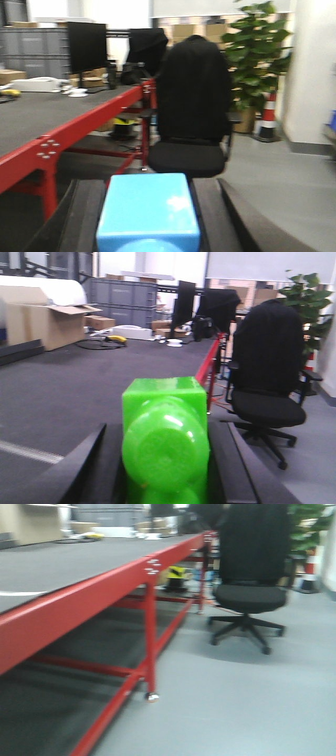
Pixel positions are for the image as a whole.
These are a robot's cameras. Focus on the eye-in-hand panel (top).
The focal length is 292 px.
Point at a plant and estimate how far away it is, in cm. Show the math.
Location: (255, 53)
Edge pixels: (250, 5), (266, 92)
Apparent span = √((266 - 250)² + (92 - 5)²) = 88 px
Real span ≈ 96.4 cm
Distance from the camera = focal length × real span / apparent span = 292 × 96.4 / 88 = 319.9 cm
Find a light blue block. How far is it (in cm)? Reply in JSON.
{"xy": [148, 216], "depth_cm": 8.6}
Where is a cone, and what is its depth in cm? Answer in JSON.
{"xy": [268, 116], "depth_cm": 309.3}
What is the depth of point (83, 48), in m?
1.91
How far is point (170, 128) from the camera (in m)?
2.06
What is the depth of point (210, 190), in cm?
10.2
